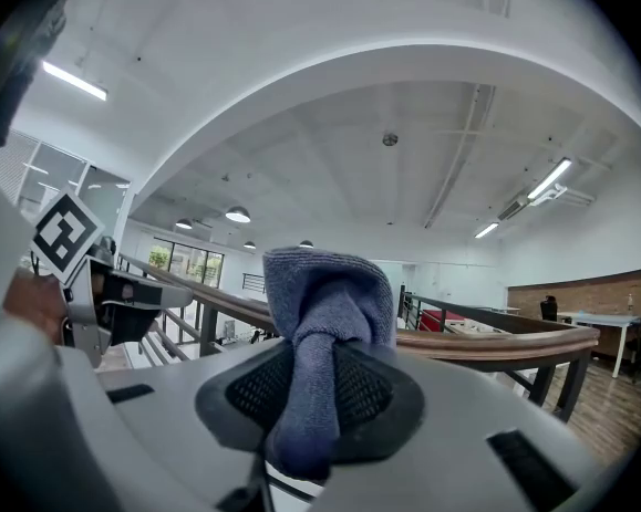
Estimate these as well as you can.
The camera is separated from pixel [238, 138] by 2.8 metres.
For pixel [228, 140] versus pixel [466, 257], closer to the camera is pixel [228, 140].
The depth of pixel [219, 196] is 4.7 metres.
